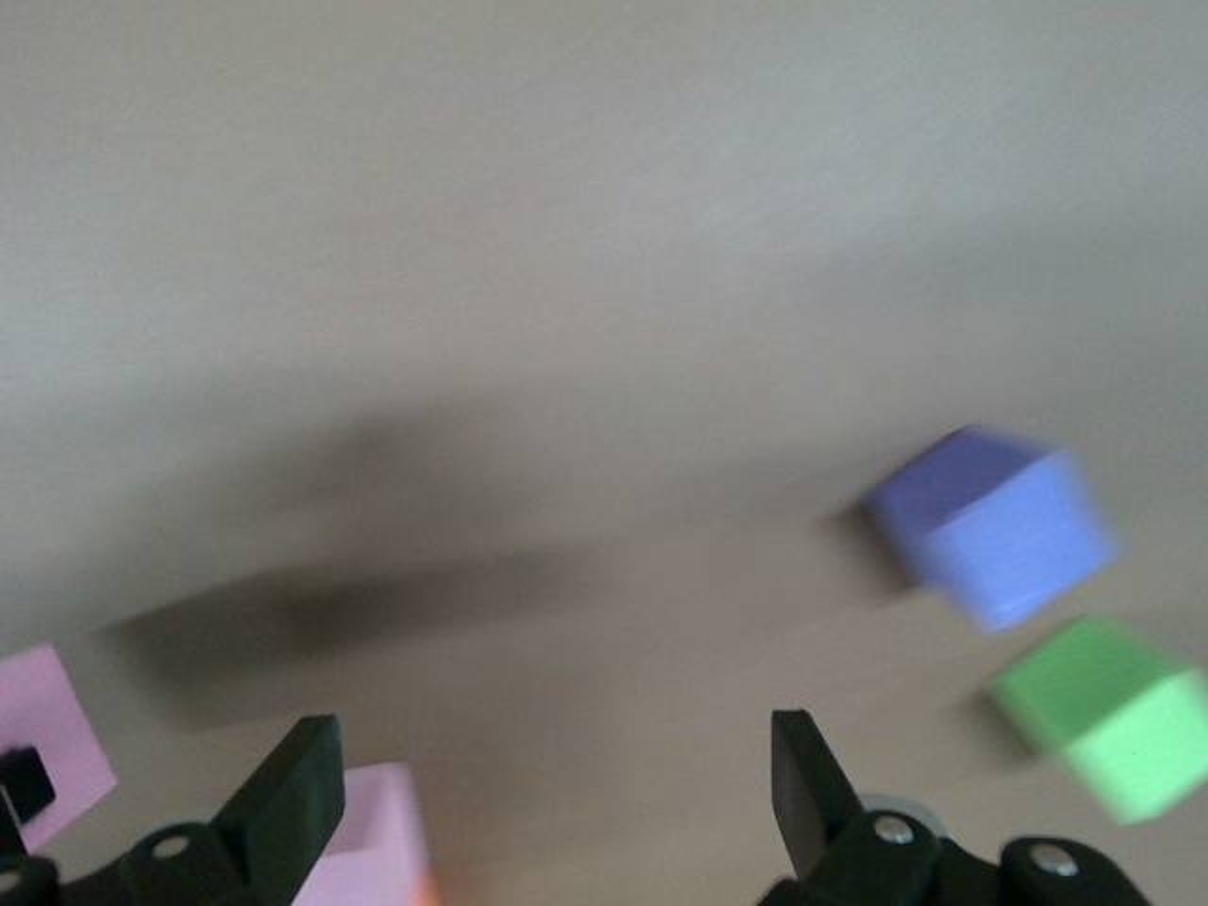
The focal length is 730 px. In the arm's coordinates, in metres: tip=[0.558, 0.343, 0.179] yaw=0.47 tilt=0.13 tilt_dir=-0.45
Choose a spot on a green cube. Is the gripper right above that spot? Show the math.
Green cube: pixel (1101, 699)
Where the gripper would land: (550, 500)
Error right in the image: about 0.253 m
Error up in the image: about -0.093 m
Image right, in the arm's axes = (cos(yaw), sin(yaw)) = (cos(0.47), sin(0.47)) = (0.892, 0.453)
Image up, in the arm's axes = (-sin(yaw), cos(yaw)) = (-0.453, 0.892)
Move = error right * image right + error up * image up = 0.253 * (0.892, 0.453) + (-0.093) * (-0.453, 0.892) = (0.268, 0.032) m
Goal = tip + move = (0.558, 0.343) + (0.268, 0.032) = (0.826, 0.375) m
Distance to move = sqrt(0.268^2 + 0.032^2) = 0.270 m
Lined up (within 0.02 m)? 0.270 >= 0.02, so no
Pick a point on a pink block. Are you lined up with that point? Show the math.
Pink block: pixel (44, 718)
Where the gripper would land: (550, 500)
Error right in the image: about -0.170 m
Error up in the image: about -0.044 m
Image right, in the arm's axes = (cos(yaw), sin(yaw)) = (cos(0.47), sin(0.47)) = (0.892, 0.453)
Image up, in the arm's axes = (-sin(yaw), cos(yaw)) = (-0.453, 0.892)
Move = error right * image right + error up * image up = -0.170 * (0.892, 0.453) + (-0.044) * (-0.453, 0.892) = (-0.132, -0.116) m
Goal = tip + move = (0.558, 0.343) + (-0.132, -0.116) = (0.426, 0.227) m
Distance to move = sqrt((-0.132)^2 + (-0.116)^2) = 0.176 m
Lined up (within 0.02 m)? 0.176 >= 0.02, so no
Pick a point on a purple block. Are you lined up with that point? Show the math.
Purple block: pixel (991, 520)
Where the gripper would land: (550, 500)
Error right in the image: about 0.181 m
Error up in the image: about 0.001 m
Image right, in the arm's axes = (cos(yaw), sin(yaw)) = (cos(0.47), sin(0.47)) = (0.892, 0.453)
Image up, in the arm's axes = (-sin(yaw), cos(yaw)) = (-0.453, 0.892)
Move = error right * image right + error up * image up = 0.181 * (0.892, 0.453) + 0.001 * (-0.453, 0.892) = (0.161, 0.083) m
Goal = tip + move = (0.558, 0.343) + (0.161, 0.083) = (0.719, 0.426) m
Distance to move = sqrt(0.161^2 + 0.083^2) = 0.181 m
Lined up (within 0.02 m)? 0.181 >= 0.02, so no
